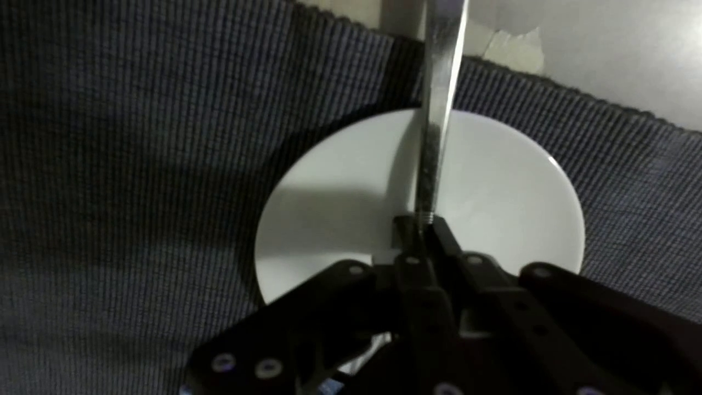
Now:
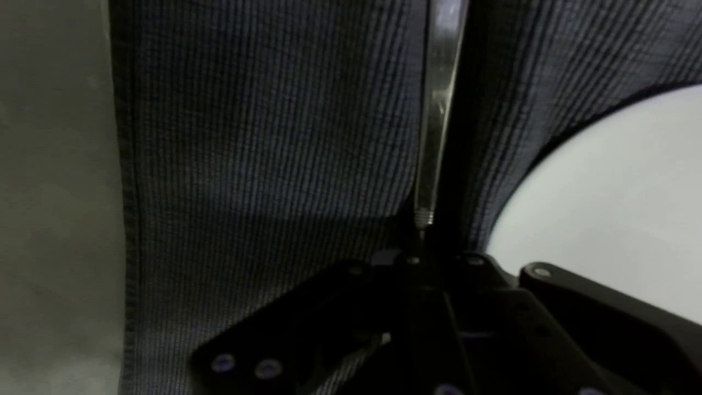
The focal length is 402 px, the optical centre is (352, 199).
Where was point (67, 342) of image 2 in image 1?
out of view
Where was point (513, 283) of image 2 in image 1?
on the gripper
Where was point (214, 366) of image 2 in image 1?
on the gripper
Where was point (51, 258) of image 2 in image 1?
out of view
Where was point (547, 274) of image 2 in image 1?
on the gripper
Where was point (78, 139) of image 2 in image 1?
out of view
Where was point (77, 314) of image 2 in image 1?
out of view
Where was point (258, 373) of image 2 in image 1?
on the gripper
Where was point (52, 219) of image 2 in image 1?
out of view
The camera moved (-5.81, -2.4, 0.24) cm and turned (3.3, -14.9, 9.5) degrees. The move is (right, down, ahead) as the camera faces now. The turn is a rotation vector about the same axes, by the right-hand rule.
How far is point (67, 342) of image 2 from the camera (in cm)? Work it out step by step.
Match in image 1: out of view, so can't triangulate
Depth by eye: about 25.2 cm
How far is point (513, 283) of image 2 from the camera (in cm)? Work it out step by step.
Match in image 1: it moves with the camera, so can't triangulate
Depth by eye: about 12.1 cm
